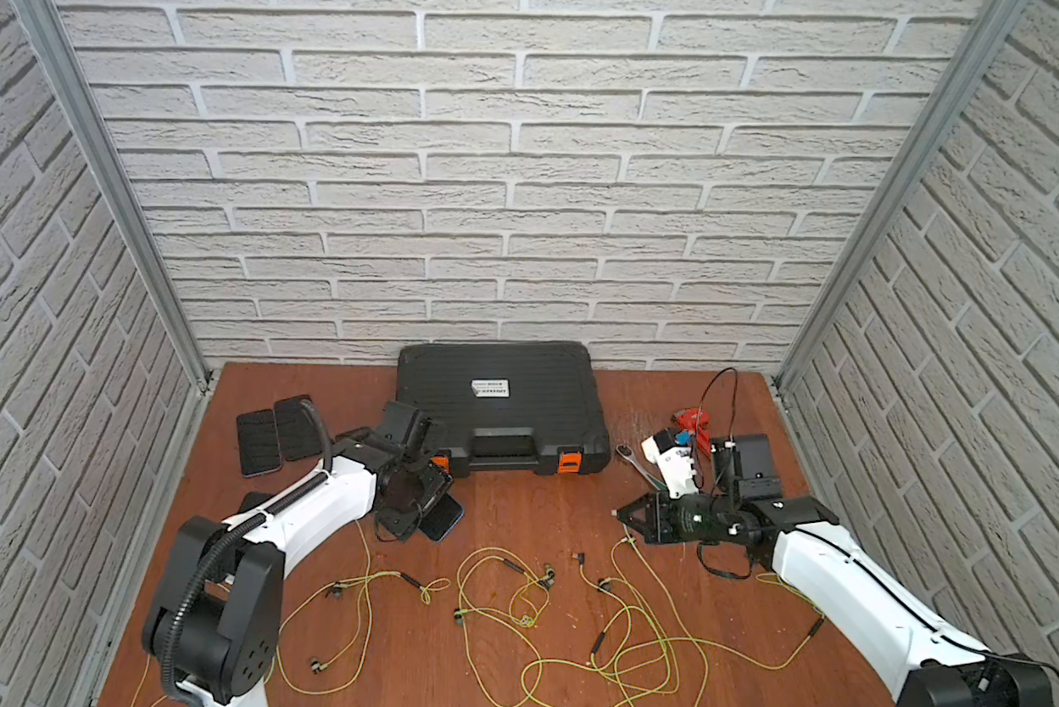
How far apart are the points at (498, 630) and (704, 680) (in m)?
0.292
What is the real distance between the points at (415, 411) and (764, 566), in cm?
42.1
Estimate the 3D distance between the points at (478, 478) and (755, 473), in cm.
50.0
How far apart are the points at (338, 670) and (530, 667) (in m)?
0.271
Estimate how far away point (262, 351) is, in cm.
123.1
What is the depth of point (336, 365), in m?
1.251
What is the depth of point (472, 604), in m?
0.926
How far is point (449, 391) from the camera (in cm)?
111.0
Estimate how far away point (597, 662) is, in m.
0.876
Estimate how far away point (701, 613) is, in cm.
92.5
